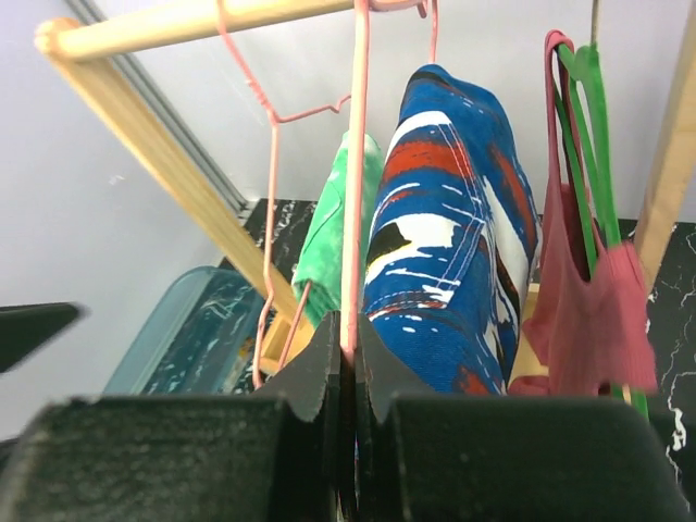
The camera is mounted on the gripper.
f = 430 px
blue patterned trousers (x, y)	[456, 239]
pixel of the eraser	Eraser not found
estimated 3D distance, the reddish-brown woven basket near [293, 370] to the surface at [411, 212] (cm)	Not found
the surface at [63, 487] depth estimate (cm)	2.9
